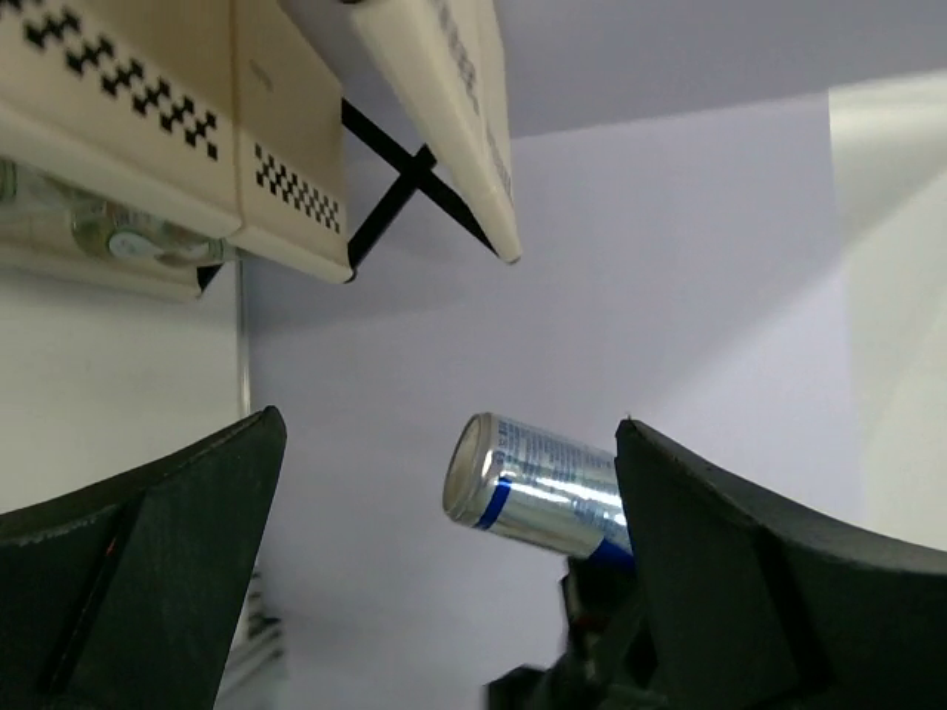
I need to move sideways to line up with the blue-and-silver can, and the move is 0.032 metres right.
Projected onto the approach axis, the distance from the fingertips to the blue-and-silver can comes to 0.034 metres.
